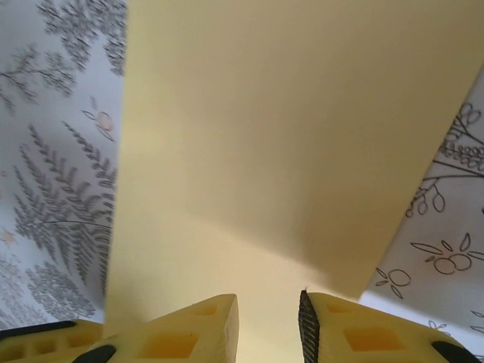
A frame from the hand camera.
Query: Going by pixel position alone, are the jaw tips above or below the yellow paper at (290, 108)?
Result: Below.
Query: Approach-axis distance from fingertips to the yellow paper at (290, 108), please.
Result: About 0.021 m.
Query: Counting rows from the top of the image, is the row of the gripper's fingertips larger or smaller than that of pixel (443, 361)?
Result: Smaller.
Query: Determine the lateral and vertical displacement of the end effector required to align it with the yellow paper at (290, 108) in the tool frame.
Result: Right by 0.005 m; up by 0.052 m.
